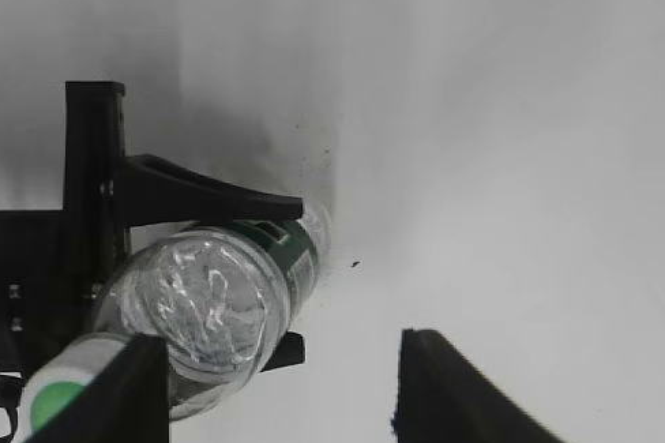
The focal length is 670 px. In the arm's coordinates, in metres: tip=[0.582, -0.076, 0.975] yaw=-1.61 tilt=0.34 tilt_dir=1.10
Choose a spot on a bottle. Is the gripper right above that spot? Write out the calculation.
Bottle: at (220, 289)
Spot straight below the gripper: (409, 182)
Offset right in the image ≈ -0.051 m
Offset up in the image ≈ -0.021 m
Image right, in the arm's axes = (cos(yaw), sin(yaw)) = (cos(-1.61), sin(-1.61)) = (-0.039, -0.999)
Image up, in the arm's axes = (-sin(yaw), cos(yaw)) = (0.999, -0.039)
Move = offset right × image right + offset up × image up = -0.051 × (-0.039, -0.999) + (-0.021) × (0.999, -0.039) = (-0.019, 0.052) m
New position = tip + move = (0.582, -0.076) + (-0.019, 0.052) = (0.563, -0.024) m
Length of the move = √((-0.019)² + 0.052²) = 0.055 m
Lined up (within 0.02 m)? 0.055 ≥ 0.02, so no
